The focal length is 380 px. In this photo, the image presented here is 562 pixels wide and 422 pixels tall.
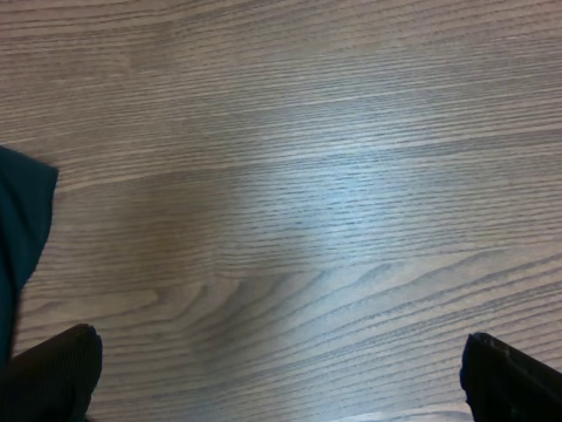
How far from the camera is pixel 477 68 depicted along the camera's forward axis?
30.8cm

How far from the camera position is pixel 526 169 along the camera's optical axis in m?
0.31

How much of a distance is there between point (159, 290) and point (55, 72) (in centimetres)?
19.0

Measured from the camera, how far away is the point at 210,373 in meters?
0.30

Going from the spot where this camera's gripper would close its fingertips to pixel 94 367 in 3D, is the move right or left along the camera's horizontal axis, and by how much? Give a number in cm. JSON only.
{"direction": "left", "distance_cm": 4.6}

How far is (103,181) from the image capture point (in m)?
0.30

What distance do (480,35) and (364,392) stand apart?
304 mm

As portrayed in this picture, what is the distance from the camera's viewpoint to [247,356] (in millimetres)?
300

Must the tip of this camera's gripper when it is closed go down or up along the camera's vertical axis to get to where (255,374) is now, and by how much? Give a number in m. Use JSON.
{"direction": "down", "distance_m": 0.095}

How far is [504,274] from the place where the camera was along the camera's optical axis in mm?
307

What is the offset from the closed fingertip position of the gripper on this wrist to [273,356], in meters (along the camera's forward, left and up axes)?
(0.205, 0.006, -0.081)

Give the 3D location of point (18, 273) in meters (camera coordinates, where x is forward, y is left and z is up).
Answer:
(0.284, 0.197, -0.047)

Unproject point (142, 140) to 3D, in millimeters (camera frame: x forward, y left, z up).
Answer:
(299, 109, 56)

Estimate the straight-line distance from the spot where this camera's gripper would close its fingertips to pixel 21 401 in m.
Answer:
0.05

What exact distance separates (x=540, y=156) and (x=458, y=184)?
73 millimetres

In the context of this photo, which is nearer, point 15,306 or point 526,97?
point 15,306

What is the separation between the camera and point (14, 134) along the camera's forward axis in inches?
11.65

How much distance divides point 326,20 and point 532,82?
0.18 m

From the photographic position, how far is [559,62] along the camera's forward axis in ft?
1.02

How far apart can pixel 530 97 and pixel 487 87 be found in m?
0.04

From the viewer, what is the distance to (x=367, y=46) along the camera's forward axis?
306 millimetres

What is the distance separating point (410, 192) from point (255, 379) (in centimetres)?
19.3

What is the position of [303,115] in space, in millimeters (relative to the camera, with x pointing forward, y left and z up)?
(303, -18, 76)
